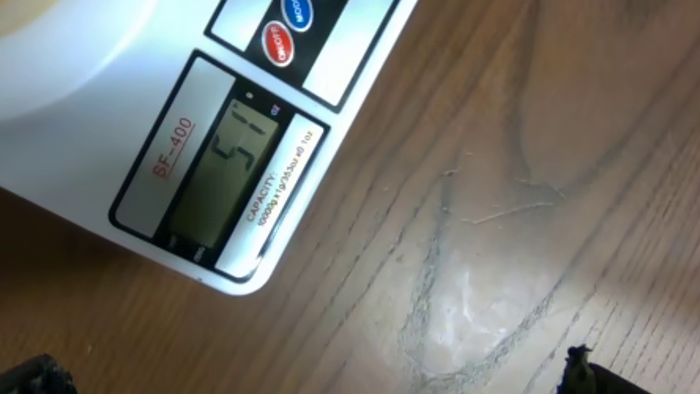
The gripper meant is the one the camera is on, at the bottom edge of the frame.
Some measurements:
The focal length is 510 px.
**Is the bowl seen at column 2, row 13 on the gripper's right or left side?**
Left.

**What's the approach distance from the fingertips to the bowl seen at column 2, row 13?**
2.5 in.

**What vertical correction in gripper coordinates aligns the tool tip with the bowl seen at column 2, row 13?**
Up by 2.4 in.

